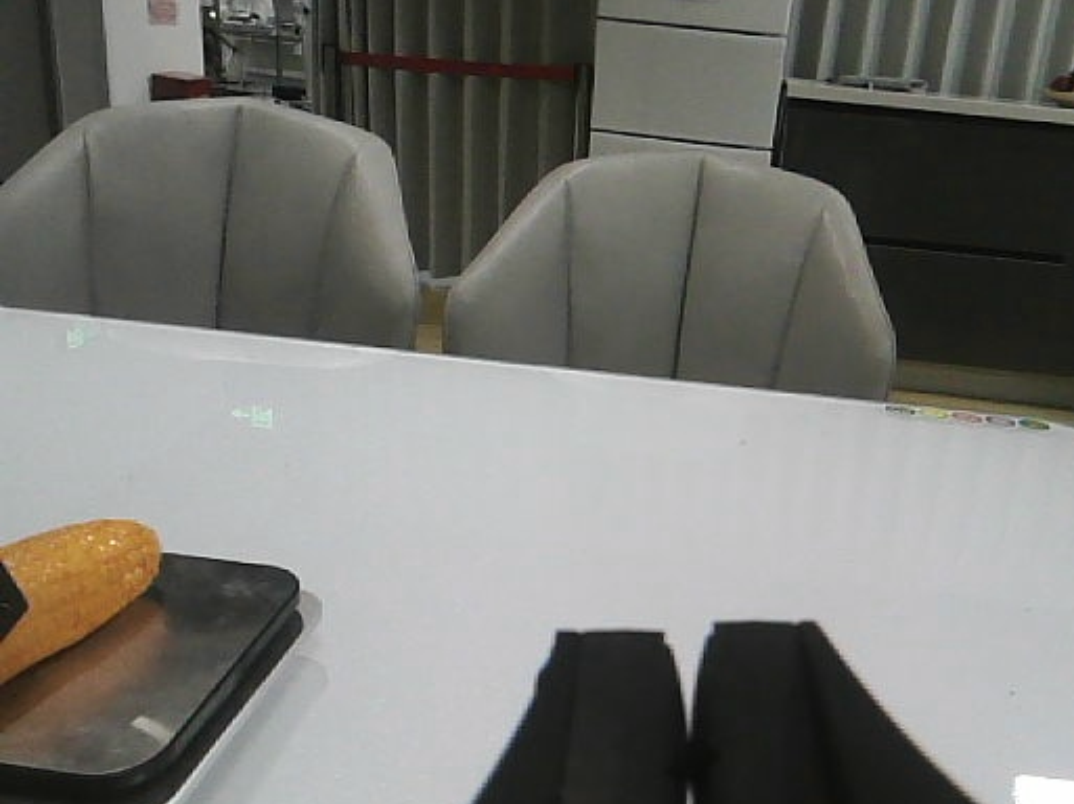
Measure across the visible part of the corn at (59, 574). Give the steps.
Real size ≈ 4.3 cm
Edge pixels: (37, 534), (91, 631)
Apparent size = √((91 − 37)² + (631 − 534)²) = 111 px
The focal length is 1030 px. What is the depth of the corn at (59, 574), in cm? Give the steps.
Distance = focal length × real size / apparent size = 1030 × 4.3 / 111 = 39.9 cm
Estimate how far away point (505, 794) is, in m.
0.084
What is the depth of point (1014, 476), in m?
0.753
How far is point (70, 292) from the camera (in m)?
1.134
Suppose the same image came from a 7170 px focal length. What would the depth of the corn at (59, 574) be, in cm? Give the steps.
Distance = focal length × real size / apparent size = 7170 × 4.3 / 111 = 277.8 cm
